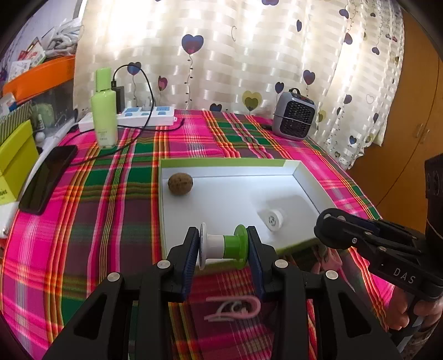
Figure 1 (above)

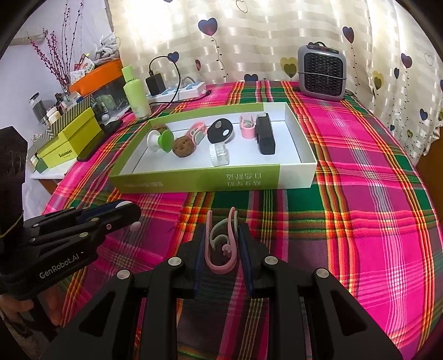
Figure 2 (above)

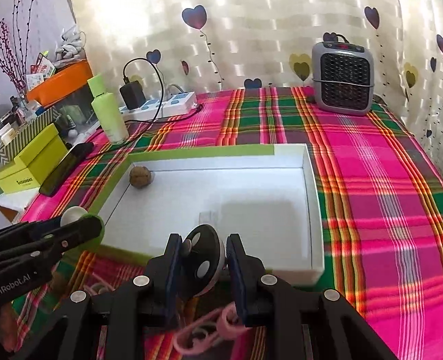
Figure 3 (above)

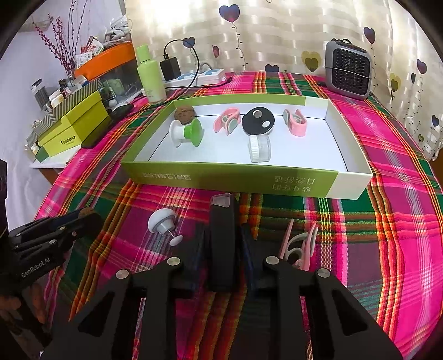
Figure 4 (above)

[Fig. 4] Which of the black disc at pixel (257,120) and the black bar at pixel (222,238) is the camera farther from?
the black disc
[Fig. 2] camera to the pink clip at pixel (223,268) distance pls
9.9 cm
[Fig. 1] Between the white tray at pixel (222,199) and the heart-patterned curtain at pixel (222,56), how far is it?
43.9 cm
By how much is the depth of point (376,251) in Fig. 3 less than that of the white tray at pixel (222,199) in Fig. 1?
8.3 cm
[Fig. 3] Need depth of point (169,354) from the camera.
12.1 cm
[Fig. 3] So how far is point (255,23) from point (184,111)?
28.6 cm
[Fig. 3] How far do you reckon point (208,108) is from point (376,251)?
40.5 cm
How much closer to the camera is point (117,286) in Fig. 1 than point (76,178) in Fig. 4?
17.2 cm
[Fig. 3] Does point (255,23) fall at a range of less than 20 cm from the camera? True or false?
false
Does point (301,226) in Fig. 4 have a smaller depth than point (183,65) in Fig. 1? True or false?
true
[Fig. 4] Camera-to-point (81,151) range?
29.6 cm
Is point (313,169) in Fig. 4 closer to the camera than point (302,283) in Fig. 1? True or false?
false
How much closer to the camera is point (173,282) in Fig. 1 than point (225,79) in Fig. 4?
32.2 cm
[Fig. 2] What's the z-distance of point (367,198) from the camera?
13.7 cm
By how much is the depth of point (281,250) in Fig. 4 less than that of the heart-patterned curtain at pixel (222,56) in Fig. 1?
28.3 cm
